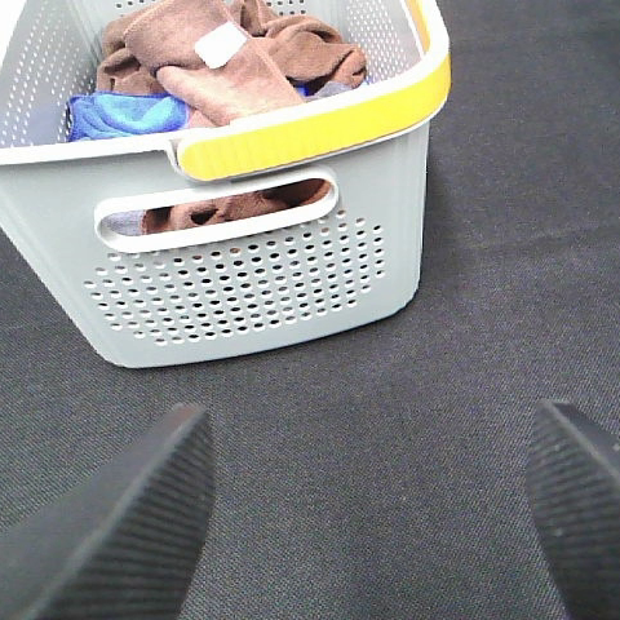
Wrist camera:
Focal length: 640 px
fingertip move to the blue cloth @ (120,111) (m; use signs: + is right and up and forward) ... [-0.18, +0.02, +0.40]
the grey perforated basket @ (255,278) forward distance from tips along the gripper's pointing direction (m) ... 0.24
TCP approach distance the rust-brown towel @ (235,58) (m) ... 0.39
